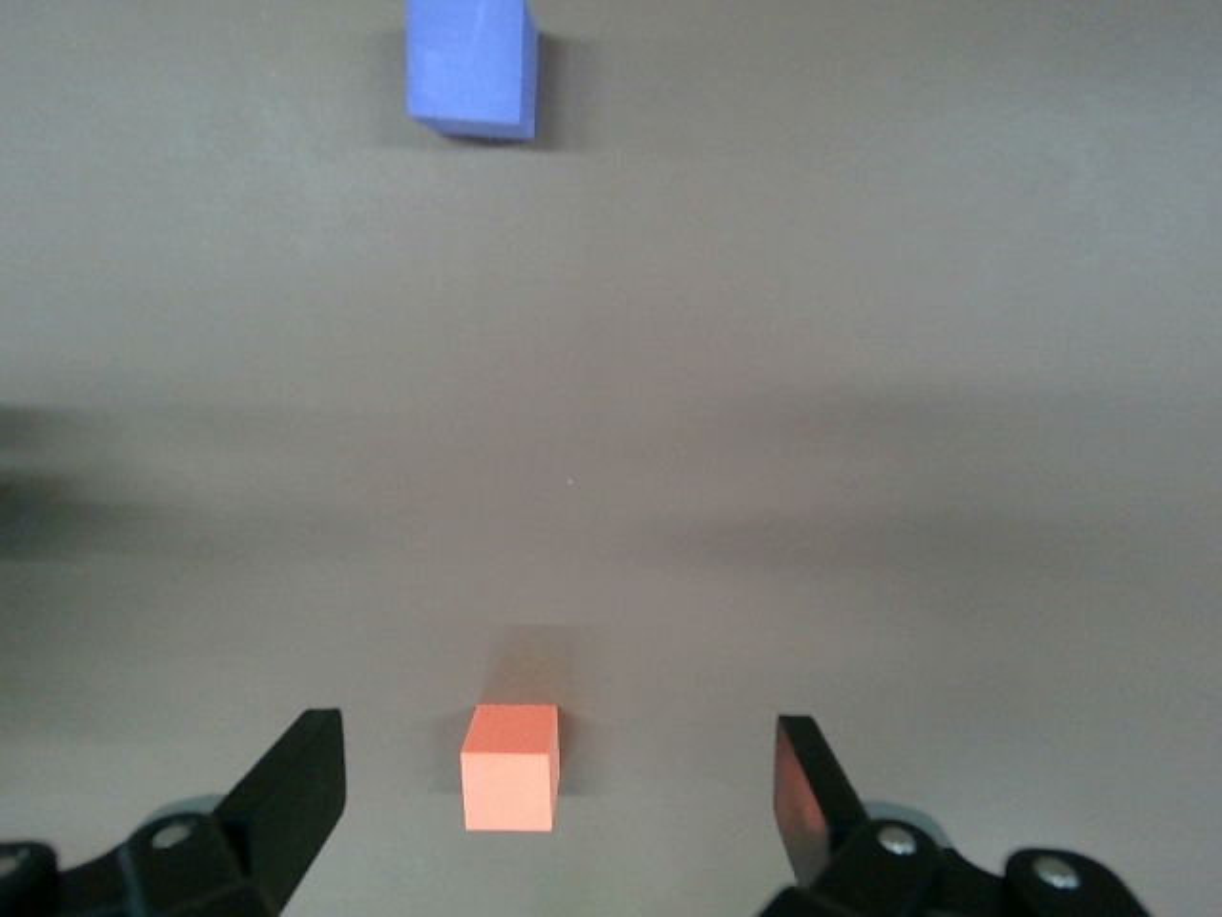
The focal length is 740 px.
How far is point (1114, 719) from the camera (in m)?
0.552
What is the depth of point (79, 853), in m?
0.590
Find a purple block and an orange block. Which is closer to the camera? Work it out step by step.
Purple block: at (470, 67), depth ≈ 37.7 cm
Orange block: at (514, 767), depth ≈ 50.0 cm
Compare the depths: 37.7 < 50.0
Answer: purple block
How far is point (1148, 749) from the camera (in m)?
0.559
